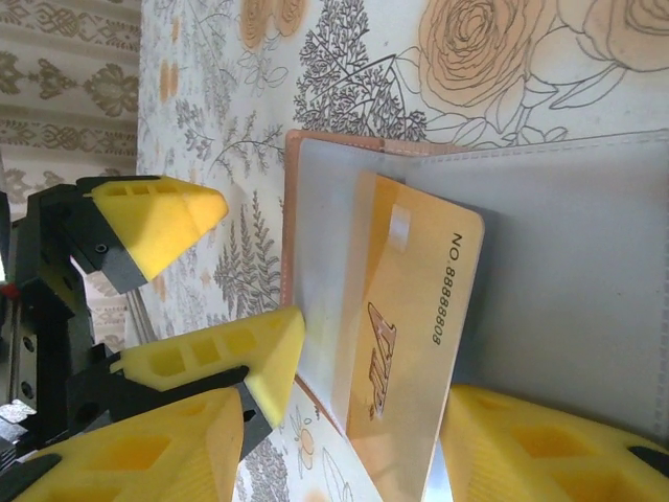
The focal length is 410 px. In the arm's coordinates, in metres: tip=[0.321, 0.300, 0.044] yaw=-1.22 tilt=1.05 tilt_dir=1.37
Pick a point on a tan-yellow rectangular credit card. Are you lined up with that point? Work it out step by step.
Tan-yellow rectangular credit card: at (418, 335)
Going straight down, the gripper lands at: (402, 390)
Gap right in the picture ≈ 0.006 m
Gap up in the picture ≈ 0.015 m
Picture right, in the arm's axes = (cos(yaw), sin(yaw)) = (cos(-1.22), sin(-1.22)) = (0.344, -0.939)
Picture up, in the arm's axes = (-sin(yaw), cos(yaw)) = (0.939, 0.344)
Move = gap right · picture right + gap up · picture up = 0.006 · (0.344, -0.939) + 0.015 · (0.939, 0.344) = (0.016, 0.000) m
New position = tip + move = (0.321, 0.300) + (0.016, 0.000) = (0.337, 0.300) m
Length of the move = √(0.016² + 0.000²) = 0.016 m
Lined up (within 0.02 m)? 0.016 < 0.02, so yes
